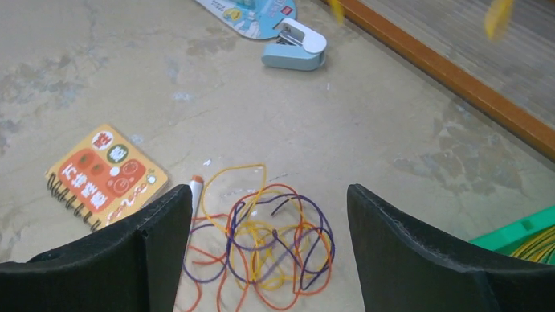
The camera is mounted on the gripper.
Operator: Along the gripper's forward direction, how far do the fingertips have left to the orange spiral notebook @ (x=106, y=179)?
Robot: 11 centimeters
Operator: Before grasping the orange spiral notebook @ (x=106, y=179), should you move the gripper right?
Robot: no
